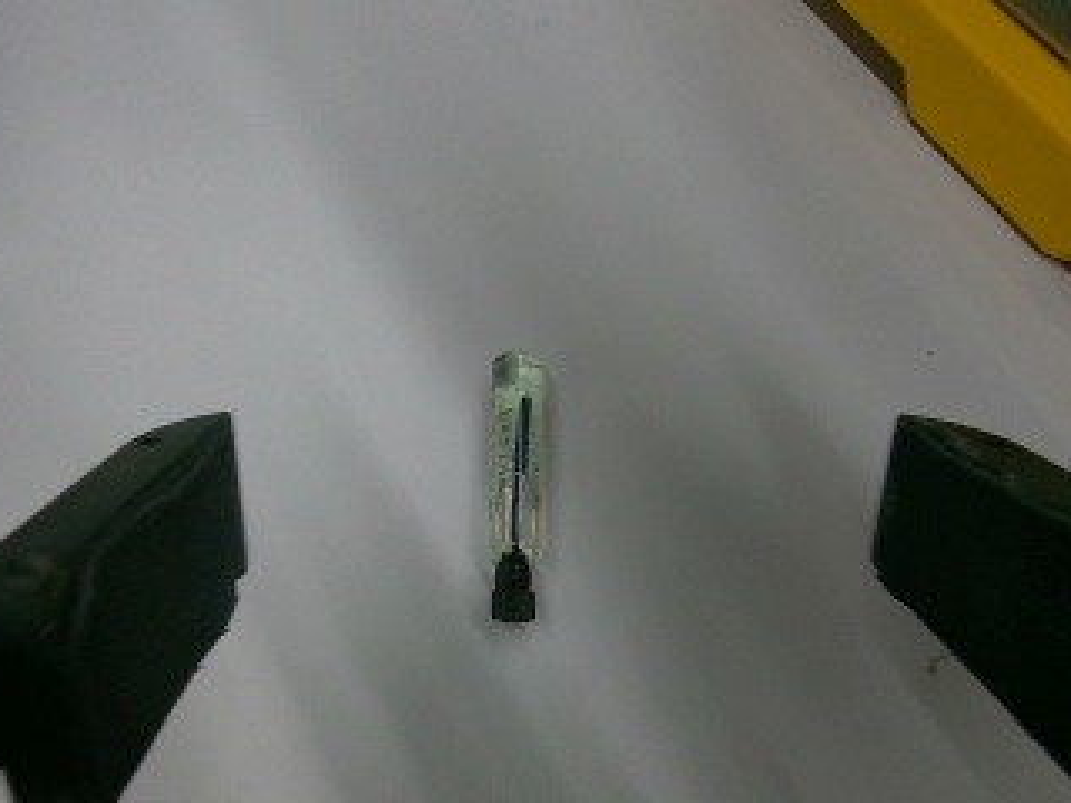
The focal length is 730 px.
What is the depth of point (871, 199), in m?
0.177
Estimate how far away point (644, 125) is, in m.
0.182
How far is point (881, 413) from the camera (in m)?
0.155
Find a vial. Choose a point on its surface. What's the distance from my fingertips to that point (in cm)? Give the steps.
Where the fingertips would meet: at (555, 443), depth ≈ 11.2 cm
Vial: at (520, 376), depth ≈ 15.2 cm
Ahead = object depth − fingertip depth = 15.2 − 11.2 = 4.0 cm
Right of the fingertips ≈ -0.4 cm
Down from the fingertips ≈ -1.2 cm
Distance = √(ahead² + right² + down²) = √(4.0² + (-0.4)² + (-1.2)²) = 4.2 cm
